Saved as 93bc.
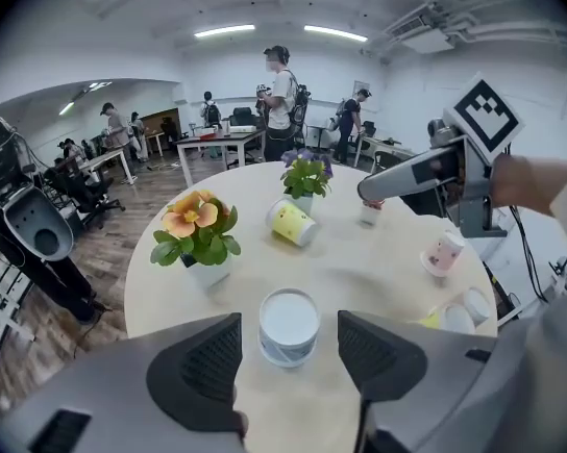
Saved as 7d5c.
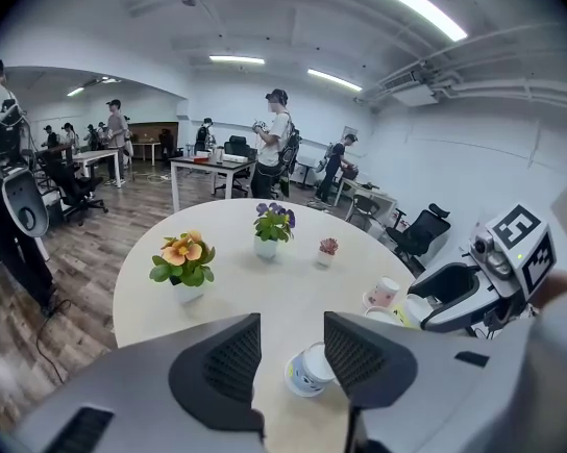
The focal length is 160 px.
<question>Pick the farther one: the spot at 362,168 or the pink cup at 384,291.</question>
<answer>The spot at 362,168</answer>
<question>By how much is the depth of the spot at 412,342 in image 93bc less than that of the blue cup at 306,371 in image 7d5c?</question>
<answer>0.10 m</answer>
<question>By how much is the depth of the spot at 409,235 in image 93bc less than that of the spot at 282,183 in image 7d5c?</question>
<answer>1.64 m</answer>
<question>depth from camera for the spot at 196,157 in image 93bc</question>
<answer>Approx. 3.64 m</answer>
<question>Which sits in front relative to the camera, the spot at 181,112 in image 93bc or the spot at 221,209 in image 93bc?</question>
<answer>The spot at 221,209 in image 93bc</answer>
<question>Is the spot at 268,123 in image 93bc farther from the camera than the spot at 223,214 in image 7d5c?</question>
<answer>Yes</answer>
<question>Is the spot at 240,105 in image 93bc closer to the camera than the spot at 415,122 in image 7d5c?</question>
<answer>No</answer>
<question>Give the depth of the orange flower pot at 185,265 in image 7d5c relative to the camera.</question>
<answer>Approx. 0.22 m</answer>
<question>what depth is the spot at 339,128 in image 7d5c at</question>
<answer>Approx. 4.14 m</answer>
